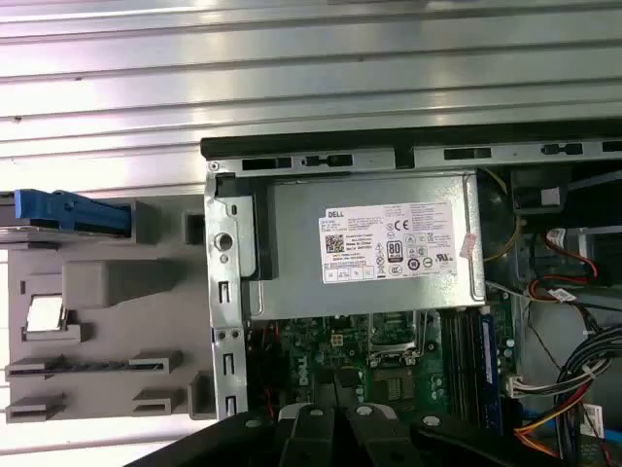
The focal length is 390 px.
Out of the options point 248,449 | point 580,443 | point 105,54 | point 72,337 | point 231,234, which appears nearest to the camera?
point 248,449

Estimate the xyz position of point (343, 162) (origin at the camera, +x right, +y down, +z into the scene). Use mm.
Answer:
(19, -41, 212)

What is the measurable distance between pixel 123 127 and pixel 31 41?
129 millimetres

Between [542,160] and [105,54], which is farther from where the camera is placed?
[105,54]

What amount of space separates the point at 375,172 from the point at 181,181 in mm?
231

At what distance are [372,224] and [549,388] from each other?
234 millimetres

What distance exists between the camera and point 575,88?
39.2 centimetres

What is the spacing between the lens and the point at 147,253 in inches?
14.43

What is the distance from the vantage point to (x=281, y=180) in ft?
0.711

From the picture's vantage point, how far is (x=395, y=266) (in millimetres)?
220

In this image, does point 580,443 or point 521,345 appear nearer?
point 580,443

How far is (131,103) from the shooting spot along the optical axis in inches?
15.02

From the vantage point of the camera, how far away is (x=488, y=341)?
33.9 centimetres

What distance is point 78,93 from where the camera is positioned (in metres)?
0.381

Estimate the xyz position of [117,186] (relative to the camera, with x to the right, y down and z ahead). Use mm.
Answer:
(-189, -51, 378)

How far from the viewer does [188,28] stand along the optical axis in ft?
1.265

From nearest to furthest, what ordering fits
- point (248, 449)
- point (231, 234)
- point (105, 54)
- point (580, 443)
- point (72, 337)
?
point (248, 449), point (231, 234), point (580, 443), point (72, 337), point (105, 54)

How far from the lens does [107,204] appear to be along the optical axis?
300 millimetres

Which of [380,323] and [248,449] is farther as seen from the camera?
[380,323]

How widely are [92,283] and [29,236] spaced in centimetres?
9.9

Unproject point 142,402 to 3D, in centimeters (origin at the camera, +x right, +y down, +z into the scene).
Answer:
(-14.8, 14.6, 34.0)

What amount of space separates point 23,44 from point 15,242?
20.9cm

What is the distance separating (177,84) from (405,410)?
1.260ft
